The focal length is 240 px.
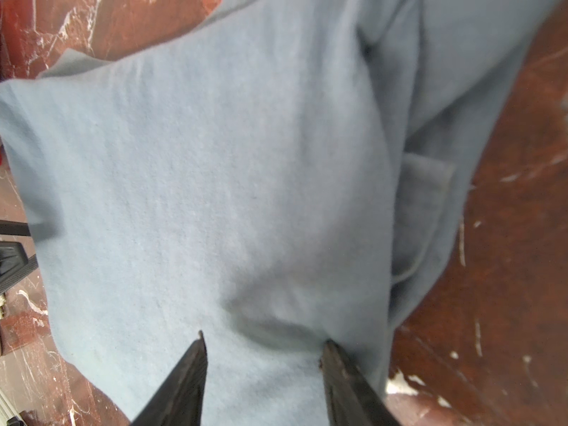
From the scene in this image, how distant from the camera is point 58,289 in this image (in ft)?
0.554

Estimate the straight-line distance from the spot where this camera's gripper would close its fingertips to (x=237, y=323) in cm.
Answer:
1.8

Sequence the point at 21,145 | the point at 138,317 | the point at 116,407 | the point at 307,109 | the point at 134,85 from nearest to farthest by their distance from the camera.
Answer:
1. the point at 307,109
2. the point at 134,85
3. the point at 138,317
4. the point at 21,145
5. the point at 116,407

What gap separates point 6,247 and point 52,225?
30 millimetres

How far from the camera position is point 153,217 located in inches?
4.33

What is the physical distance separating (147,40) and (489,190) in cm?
16.8

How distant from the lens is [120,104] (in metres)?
0.107

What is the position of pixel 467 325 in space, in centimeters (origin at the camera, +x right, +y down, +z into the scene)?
(6.0, 3.5, 8.5)

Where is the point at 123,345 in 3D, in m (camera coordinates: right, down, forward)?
(-0.100, 0.077, 0.140)

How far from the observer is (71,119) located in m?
0.126

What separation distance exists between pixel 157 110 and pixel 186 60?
0.024 m

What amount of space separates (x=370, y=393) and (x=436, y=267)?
0.042m

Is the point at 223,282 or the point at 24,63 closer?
the point at 223,282

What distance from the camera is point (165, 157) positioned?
10.1cm

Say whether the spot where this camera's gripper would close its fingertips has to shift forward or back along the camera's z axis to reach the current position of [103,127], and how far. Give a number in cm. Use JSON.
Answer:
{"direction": "forward", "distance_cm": 2.2}

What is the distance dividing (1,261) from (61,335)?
0.099 meters

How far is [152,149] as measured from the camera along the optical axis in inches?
4.06

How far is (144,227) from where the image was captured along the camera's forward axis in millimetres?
114

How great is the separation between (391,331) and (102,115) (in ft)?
0.523

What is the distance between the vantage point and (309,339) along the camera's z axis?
9.3 cm

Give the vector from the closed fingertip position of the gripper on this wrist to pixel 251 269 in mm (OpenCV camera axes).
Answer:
(-4, -29, 4)

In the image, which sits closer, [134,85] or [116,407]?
[134,85]

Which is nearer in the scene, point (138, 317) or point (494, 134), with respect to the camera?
point (494, 134)

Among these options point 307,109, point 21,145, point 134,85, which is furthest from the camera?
point 21,145

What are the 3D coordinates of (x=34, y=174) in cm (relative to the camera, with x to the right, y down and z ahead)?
(-17.4, -2.6, 15.1)

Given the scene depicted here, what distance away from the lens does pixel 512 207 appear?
0.077m

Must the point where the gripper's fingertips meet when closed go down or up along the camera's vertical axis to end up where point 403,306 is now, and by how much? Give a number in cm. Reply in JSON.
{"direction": "up", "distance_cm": 2.1}
